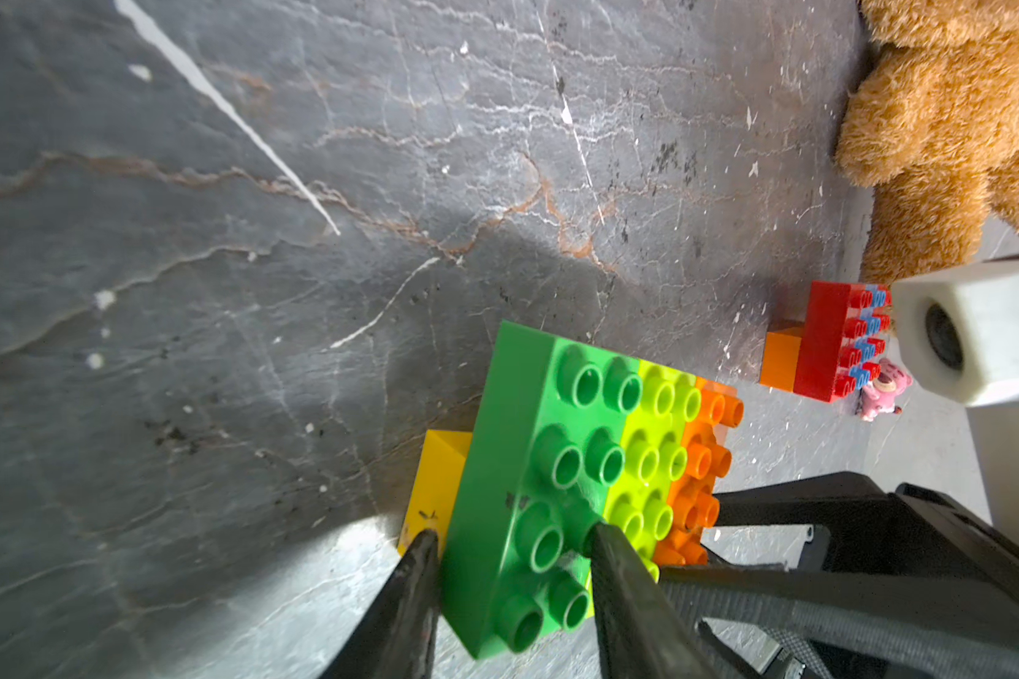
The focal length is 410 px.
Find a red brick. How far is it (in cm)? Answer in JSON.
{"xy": [823, 343], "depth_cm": 23.3}
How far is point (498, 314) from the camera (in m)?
0.121
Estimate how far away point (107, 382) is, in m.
0.070
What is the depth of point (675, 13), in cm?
15.3
